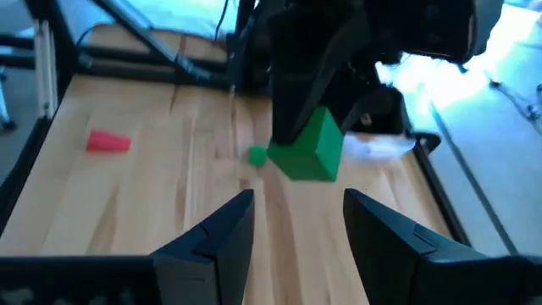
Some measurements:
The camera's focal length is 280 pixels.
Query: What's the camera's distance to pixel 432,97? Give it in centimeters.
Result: Approximately 242.2 centimeters.
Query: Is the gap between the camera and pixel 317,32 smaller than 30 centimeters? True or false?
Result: true
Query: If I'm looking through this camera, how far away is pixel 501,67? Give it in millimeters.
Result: I'd say 3086 millimeters.
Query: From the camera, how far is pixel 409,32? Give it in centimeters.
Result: About 17.9 centimeters from the camera.
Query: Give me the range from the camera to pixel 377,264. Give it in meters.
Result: Looks like 0.078 meters.
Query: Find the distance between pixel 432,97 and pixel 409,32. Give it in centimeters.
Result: Approximately 262.3 centimeters.
